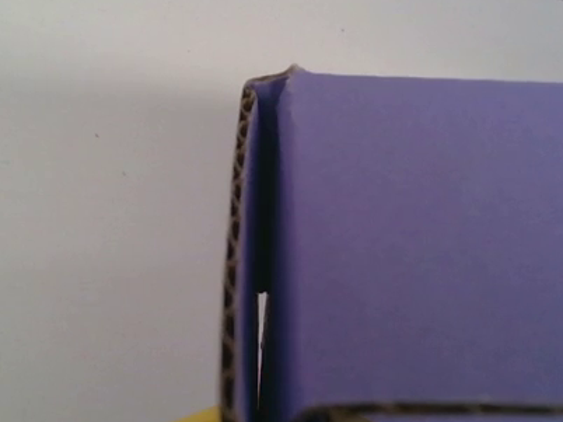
The distance between the camera and the spot at (83, 182) comes out to 241mm.
Depth comparison of the spot at (24, 349) and the spot at (198, 194): the farther is the spot at (198, 194).
The spot at (55, 146) sits 245mm from the camera.
